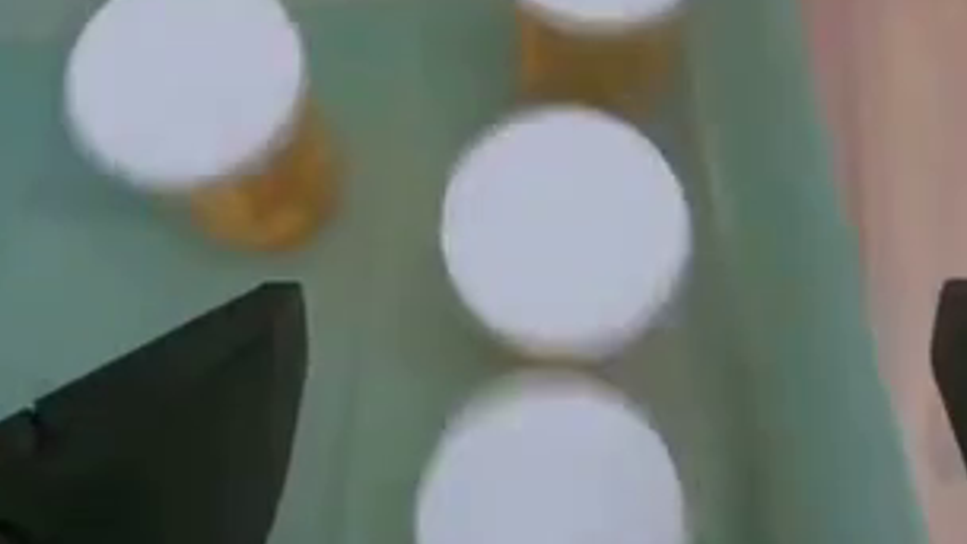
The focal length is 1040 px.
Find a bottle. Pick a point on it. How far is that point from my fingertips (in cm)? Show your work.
Where the fingertips would meet: at (628, 319), depth ≈ 10.9 cm
Bottle: at (545, 488), depth ≈ 16.6 cm
Ahead = object depth − fingertip depth = 16.6 − 10.9 = 5.7 cm
Right of the fingertips ≈ -0.8 cm
Down from the fingertips ≈ 3.7 cm
Total distance = √(ahead² + right² + down²) = √(5.7² + (-0.8)² + 3.7²) = 6.8 cm
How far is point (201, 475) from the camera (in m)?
0.080
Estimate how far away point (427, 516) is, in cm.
16.4
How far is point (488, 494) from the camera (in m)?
0.165
